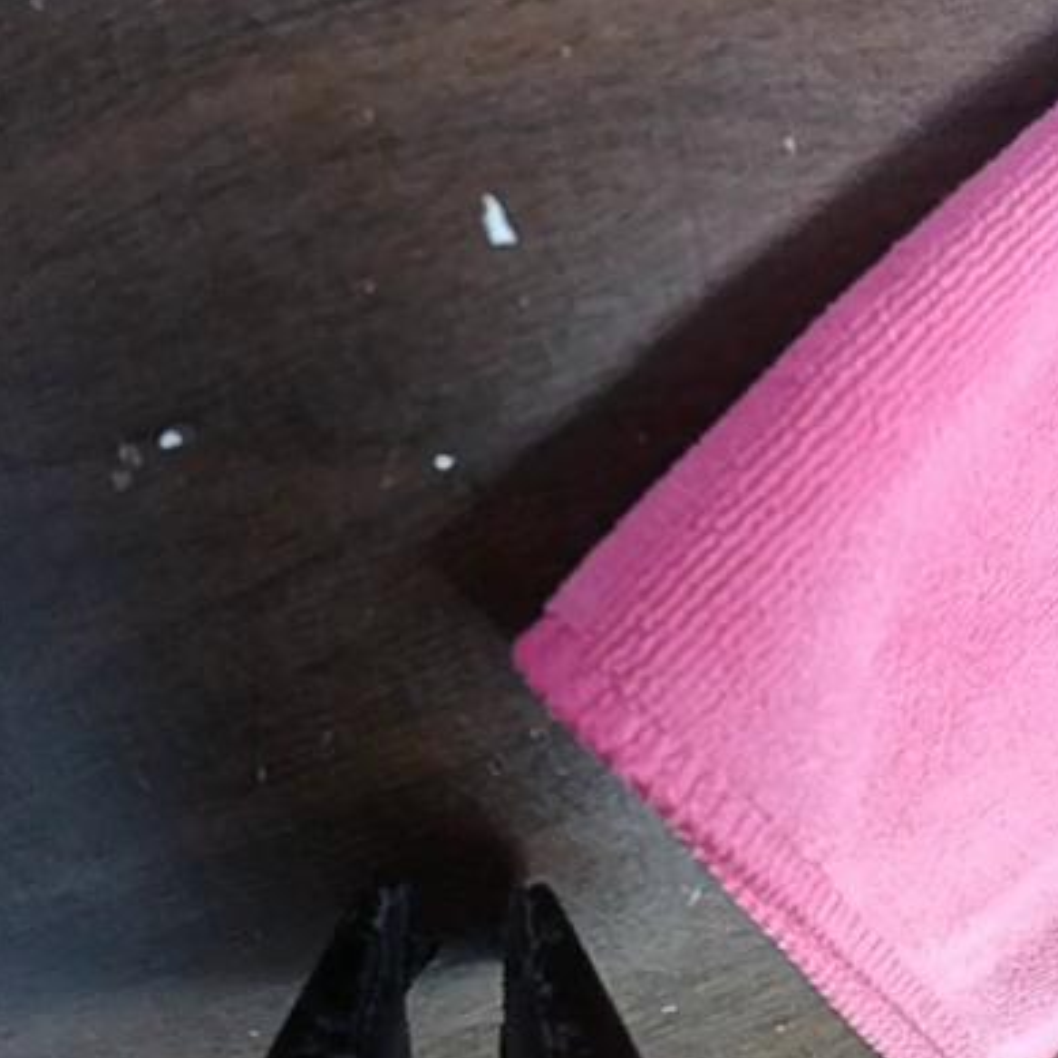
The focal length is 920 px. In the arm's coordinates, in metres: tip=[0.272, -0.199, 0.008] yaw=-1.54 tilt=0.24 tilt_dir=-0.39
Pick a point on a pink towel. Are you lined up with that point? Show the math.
Pink towel: pixel (931, 645)
Going straight down, the gripper lands at: (452, 918)
Error right in the picture ≈ 0.048 m
Error up in the picture ≈ 0.035 m
Picture right, in the arm's axes = (cos(yaw), sin(yaw)) = (cos(-1.54), sin(-1.54)) = (0.031, -1.000)
Picture up, in the arm's axes = (-sin(yaw), cos(yaw)) = (1.000, 0.031)
Move = error right × picture right + error up × picture up = 0.048 × (0.031, -1.000) + 0.035 × (1.000, 0.031) = (0.036, -0.047) m
Goal = tip + move = (0.272, -0.199) + (0.036, -0.047) = (0.308, -0.246) m
Length of the move = √(0.036² + (-0.047)²) = 0.059 m
Lined up (within 0.02 m)? 0.059 ≥ 0.02, so no
